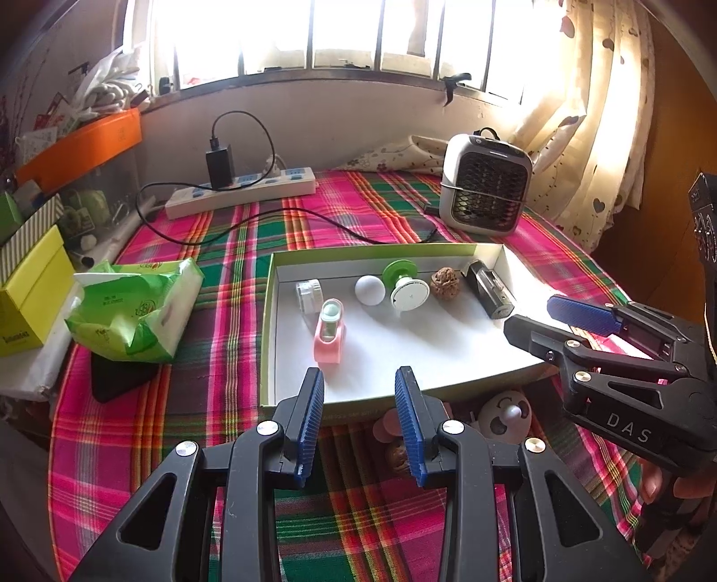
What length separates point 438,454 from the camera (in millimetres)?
71

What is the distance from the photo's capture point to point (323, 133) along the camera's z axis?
19.15 inches

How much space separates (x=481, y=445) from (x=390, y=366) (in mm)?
132

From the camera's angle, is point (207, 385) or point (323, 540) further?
point (207, 385)

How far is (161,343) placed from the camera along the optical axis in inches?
6.32

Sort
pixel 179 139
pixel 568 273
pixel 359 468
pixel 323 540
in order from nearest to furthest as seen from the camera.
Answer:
pixel 323 540 → pixel 359 468 → pixel 568 273 → pixel 179 139

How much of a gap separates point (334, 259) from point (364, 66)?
19.67 inches

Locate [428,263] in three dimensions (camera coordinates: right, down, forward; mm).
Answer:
(70, -41, 268)

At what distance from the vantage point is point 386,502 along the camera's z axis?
0.13 m

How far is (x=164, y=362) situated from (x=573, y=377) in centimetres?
24.9

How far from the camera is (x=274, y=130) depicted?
18.06 inches

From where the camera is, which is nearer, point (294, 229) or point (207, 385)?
point (207, 385)

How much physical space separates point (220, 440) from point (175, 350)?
0.08 m

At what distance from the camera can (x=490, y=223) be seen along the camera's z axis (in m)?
0.32

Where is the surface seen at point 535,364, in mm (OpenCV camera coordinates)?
(122, 41, 159)

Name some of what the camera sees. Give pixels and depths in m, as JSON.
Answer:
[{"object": "small white jar", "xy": [308, 293], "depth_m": 0.211}, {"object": "walnut", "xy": [443, 279], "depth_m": 0.232}, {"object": "round white panda-face gadget", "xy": [504, 413], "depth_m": 0.149}, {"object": "white ball", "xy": [369, 290], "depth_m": 0.228}, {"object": "green tissue pack", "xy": [130, 308], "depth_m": 0.166}, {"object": "small heater", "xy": [486, 183], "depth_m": 0.295}]

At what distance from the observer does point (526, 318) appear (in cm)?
13.0

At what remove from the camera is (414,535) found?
0.376ft
